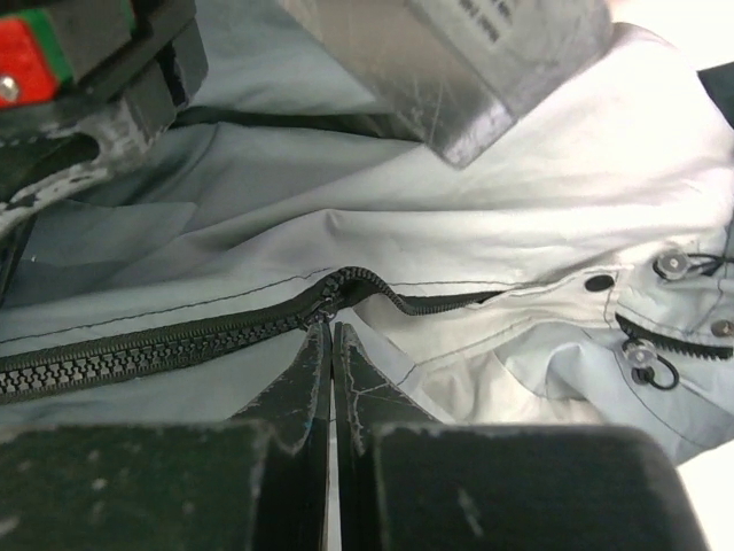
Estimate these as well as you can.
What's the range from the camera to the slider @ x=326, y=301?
I'd estimate 8.6in.
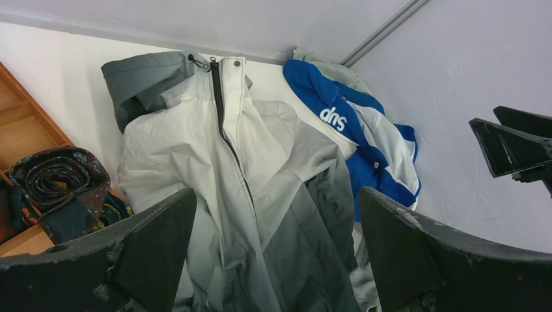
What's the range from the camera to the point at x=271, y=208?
I'd estimate 22.5in.
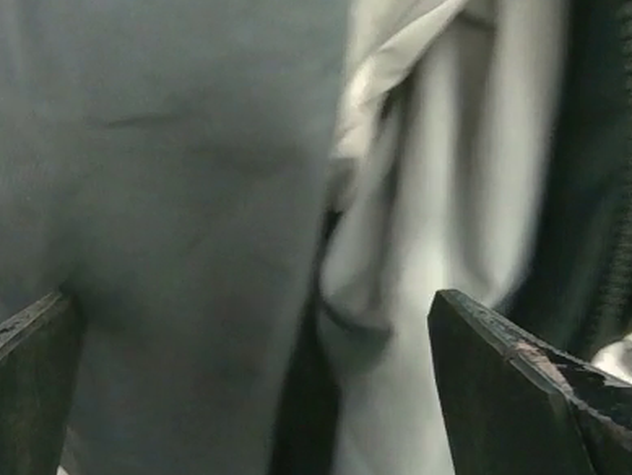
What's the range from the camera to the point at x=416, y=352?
I'd estimate 6.7in.
